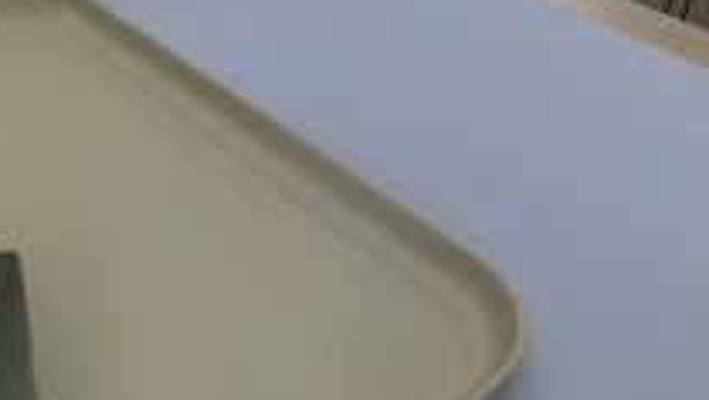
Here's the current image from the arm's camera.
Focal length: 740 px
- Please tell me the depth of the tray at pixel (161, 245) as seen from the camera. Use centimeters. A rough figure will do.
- The tray at pixel (161, 245) sits about 24 cm away.
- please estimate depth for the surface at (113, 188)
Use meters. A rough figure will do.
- 0.26 m from the camera.
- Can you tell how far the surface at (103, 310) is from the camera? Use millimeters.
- 213 mm, roughly.
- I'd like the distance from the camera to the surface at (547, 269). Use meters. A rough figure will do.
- Around 0.25 m.
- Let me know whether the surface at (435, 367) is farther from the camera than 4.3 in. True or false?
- true
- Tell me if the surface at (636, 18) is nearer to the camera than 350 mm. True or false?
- false
